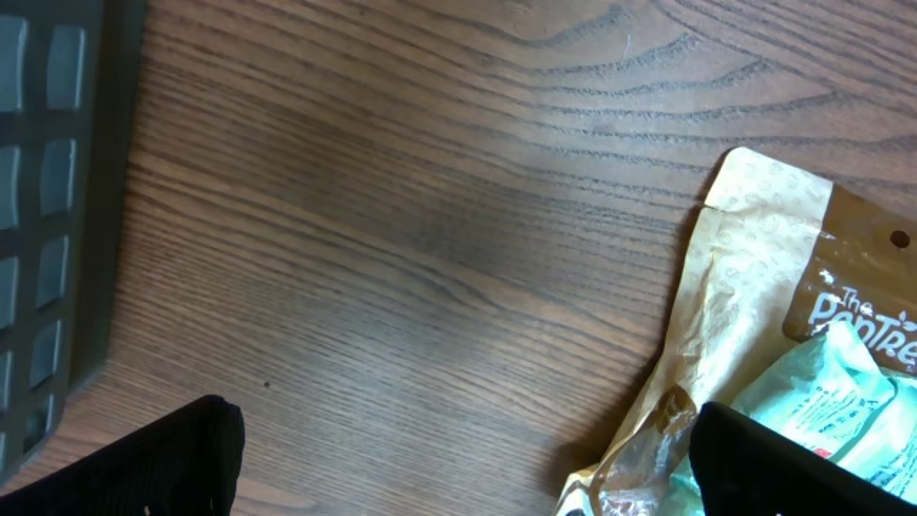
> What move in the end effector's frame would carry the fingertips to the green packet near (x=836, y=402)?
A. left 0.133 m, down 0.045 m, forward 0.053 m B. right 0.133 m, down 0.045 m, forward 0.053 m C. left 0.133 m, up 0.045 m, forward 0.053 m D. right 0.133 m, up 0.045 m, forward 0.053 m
B.
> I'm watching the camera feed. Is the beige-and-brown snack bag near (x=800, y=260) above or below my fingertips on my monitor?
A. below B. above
B.
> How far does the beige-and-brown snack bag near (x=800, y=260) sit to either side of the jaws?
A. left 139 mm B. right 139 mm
B.
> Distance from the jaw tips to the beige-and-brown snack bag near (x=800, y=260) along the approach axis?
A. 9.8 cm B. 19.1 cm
A.
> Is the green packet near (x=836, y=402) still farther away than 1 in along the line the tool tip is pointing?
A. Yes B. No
A.
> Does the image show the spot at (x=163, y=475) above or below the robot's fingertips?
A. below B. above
A.
